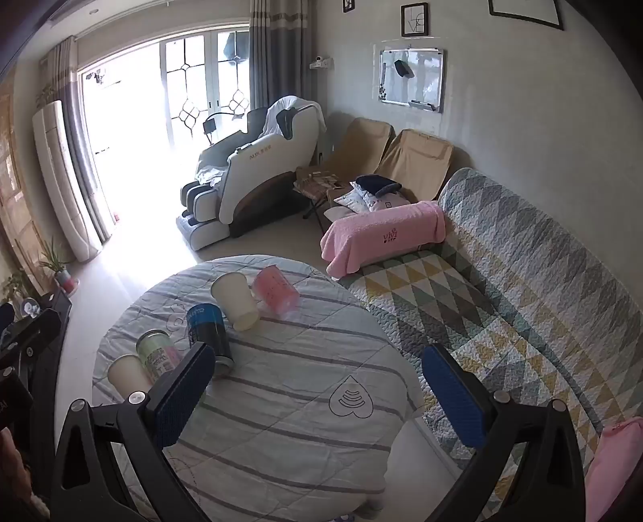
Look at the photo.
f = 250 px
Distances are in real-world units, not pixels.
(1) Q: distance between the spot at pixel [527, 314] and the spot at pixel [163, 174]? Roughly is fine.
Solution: 345 centimetres
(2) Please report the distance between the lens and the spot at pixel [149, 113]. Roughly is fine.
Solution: 183 centimetres
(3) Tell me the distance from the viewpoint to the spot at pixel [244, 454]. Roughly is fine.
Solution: 26 centimetres
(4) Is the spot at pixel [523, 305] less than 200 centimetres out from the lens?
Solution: Yes
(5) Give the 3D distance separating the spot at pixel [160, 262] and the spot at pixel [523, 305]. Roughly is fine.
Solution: 237 centimetres
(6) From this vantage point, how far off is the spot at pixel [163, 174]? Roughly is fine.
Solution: 237 centimetres
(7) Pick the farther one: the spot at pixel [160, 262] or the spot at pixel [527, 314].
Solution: The spot at pixel [160, 262]
